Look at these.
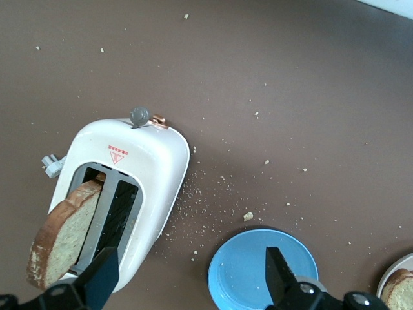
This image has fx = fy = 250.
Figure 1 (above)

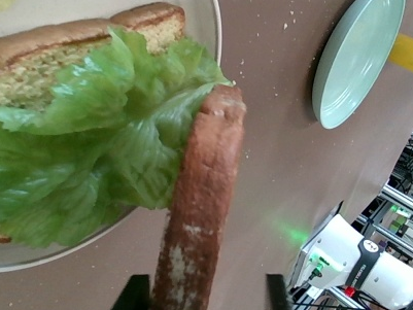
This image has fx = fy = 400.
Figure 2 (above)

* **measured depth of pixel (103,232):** 272 millimetres.
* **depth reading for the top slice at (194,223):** 137 millimetres.
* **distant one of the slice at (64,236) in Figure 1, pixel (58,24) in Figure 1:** Pixel (58,24) in Figure 1.
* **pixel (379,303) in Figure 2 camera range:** 958 millimetres.
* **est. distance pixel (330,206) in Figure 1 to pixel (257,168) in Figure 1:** 148 millimetres.
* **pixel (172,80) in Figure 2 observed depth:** 220 millimetres.
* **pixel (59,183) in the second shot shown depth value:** 193 millimetres.
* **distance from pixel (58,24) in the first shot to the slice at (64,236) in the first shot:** 369 millimetres.
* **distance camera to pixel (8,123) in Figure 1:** 456 millimetres.
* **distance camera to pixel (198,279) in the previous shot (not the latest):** 483 millimetres.
